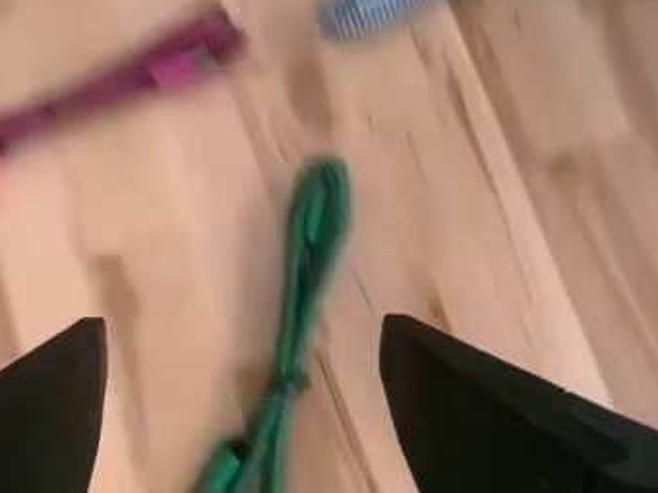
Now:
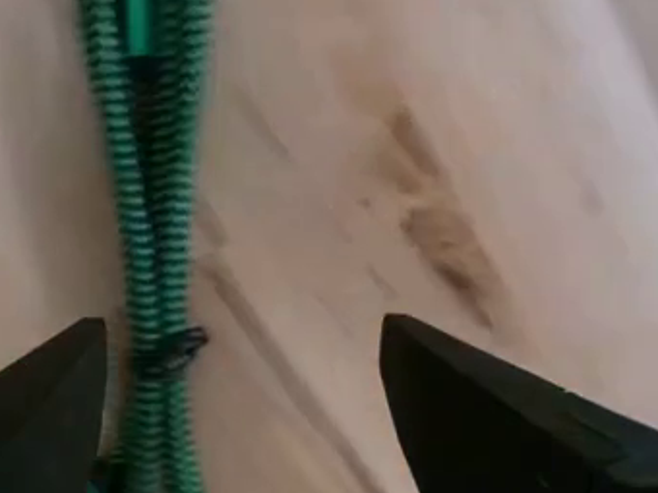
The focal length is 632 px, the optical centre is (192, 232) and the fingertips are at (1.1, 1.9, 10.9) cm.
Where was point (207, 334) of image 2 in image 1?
[310, 384]
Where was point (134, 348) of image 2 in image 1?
[273, 375]
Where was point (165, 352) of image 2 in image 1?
[287, 380]
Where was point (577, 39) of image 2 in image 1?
[532, 264]
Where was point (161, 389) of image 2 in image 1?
[280, 399]
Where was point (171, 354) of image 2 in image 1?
[289, 383]
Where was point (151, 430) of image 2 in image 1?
[269, 420]
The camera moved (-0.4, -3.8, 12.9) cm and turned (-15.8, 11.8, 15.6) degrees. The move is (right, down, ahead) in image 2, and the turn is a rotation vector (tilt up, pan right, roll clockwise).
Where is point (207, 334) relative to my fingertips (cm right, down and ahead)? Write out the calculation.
In image 1: (310, 384)
Lens distortion: small
Without the rotation = (310, 384) rotated by (15.8, -11.8, -15.6) degrees = (190, 189)
Parallax in y = 189 - 334 = -145 px
Pixels from centre = 189 - 232 = -43 px
Depth = (focal length * move down - pixels from centre * move ahead) / parallax = (632 * (-3.8) - (-43) * 12.9) / (-145) = (-2401.6 - (-554.7)) / (-145) = -1846.9 / (-145) = 12.7 cm
Right of the camera = (x - centre x) * depth / focal length = (207 - 192) * 12.7 / 632 = 0.3 cm
Down from the camera = (y - centre y) * depth / focal length = (334 - 232) * 12.7 / 632 = 2.0 cm
From the fingertips = (right, down, depth) - fingertips = (0.3, 2.0, 12.7) - (1.1, 1.9, 10.9) = (-0.8, 0.1, 1.8) cm
Would closing now pinch that exact spot? no
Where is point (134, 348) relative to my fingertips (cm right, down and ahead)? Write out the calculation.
In image 1: (273, 375)
Lens distortion: small
Without the rotation = (273, 375) rotated by (15.8, -11.8, -15.6) degrees = (154, 191)
Parallax in y = 191 - 348 = -157 px
Pixels from centre = 191 - 232 = -41 px
Depth = (focal length * move down - pixels from centre * move ahead) / parallax = (632 * (-3.8) - (-41) * 12.9) / (-157) = (-2401.6 - (-528.9)) / (-157) = -1872.7 / (-157) = 11.9 cm
Right of the camera = (x - centre x) * depth / focal length = (134 - 192) * 11.9 / 632 = -1.1 cm
Down from the camera = (y - centre y) * depth / focal length = (348 - 232) * 11.9 / 632 = 2.2 cm
From the fingertips = (right, down, depth) - fingertips = (-1.1, 2.2, 11.9) - (1.1, 1.9, 10.9) = (-2.2, 0.3, 1.0) cm
Would closing now pinch that exact spot? maybe
